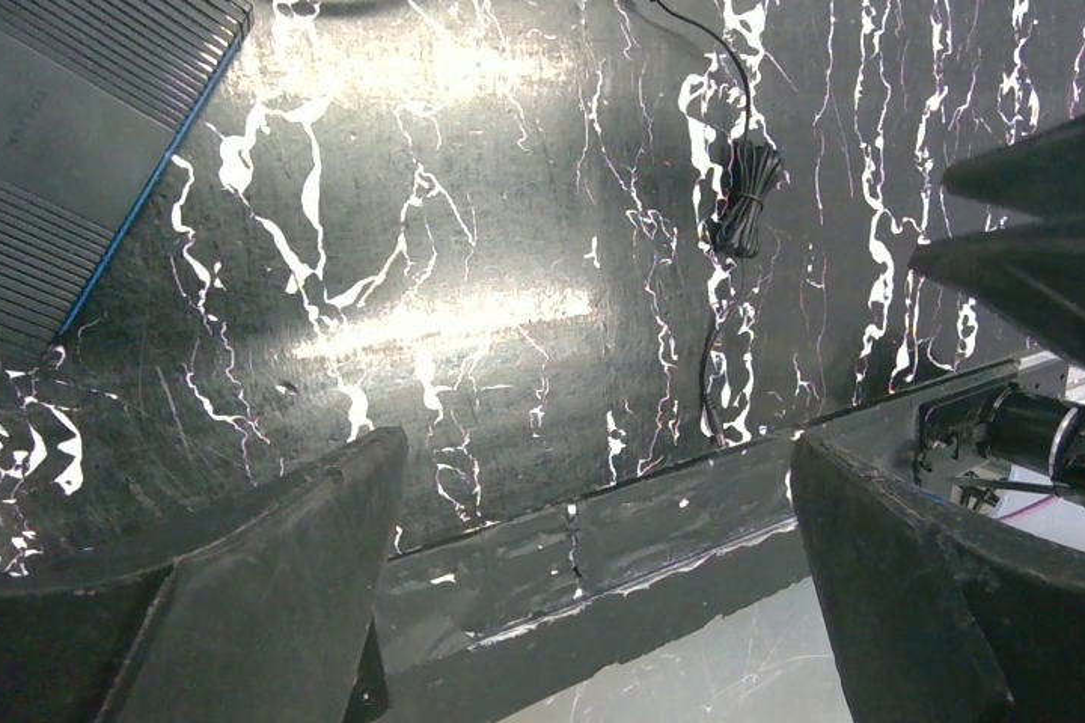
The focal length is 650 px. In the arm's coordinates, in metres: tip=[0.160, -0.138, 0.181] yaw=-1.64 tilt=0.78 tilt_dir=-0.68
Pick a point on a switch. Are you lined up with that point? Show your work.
Switch: at (85, 151)
Going straight down, the gripper lands at: (409, 320)
Error right in the image ≈ -0.104 m
Error up in the image ≈ 0.068 m
Image right, in the arm's axes = (cos(yaw), sin(yaw)) = (cos(-1.64), sin(-1.64)) = (-0.069, -0.998)
Image up, in the arm's axes = (-sin(yaw), cos(yaw)) = (0.998, -0.069)
Move = error right * image right + error up * image up = -0.104 * (-0.069, -0.998) + 0.068 * (0.998, -0.069) = (0.075, 0.099) m
Target = tip + move = (0.160, -0.138) + (0.075, 0.099) = (0.235, -0.039) m
Length of the move = sqrt(0.075^2 + 0.099^2) = 0.124 m
Lined up (within 0.02 m)? 0.124 >= 0.02, so no
